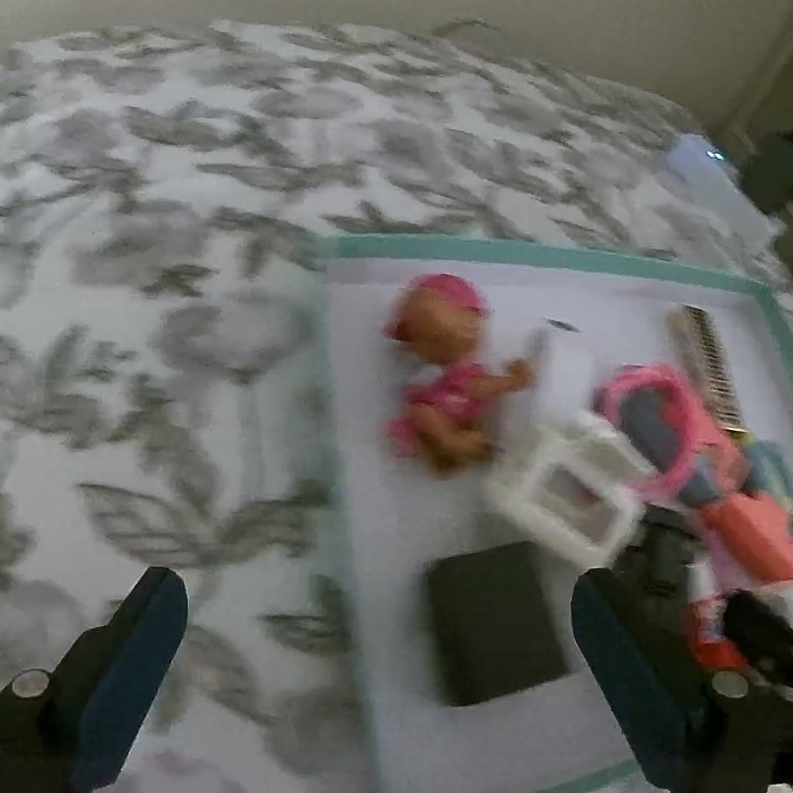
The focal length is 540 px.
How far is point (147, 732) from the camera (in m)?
0.154
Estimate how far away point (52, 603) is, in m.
0.167
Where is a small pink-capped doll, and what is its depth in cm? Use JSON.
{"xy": [438, 319], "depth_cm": 19.6}
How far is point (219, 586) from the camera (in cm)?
18.2
